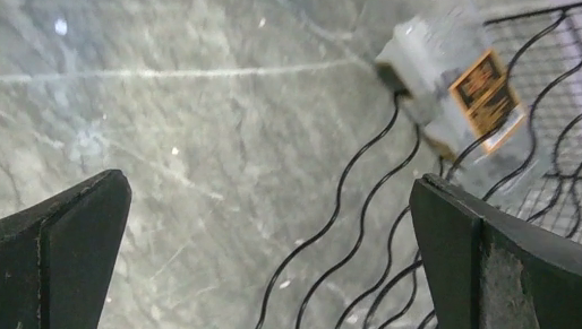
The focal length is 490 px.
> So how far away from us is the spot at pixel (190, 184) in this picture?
around 12.5 inches
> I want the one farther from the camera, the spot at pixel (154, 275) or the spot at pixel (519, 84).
the spot at pixel (519, 84)
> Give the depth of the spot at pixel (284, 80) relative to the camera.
around 13.8 inches
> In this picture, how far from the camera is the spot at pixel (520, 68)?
around 19.9 inches
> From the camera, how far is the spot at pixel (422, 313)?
around 17.4 inches
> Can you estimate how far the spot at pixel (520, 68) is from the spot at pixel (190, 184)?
around 14.8 inches
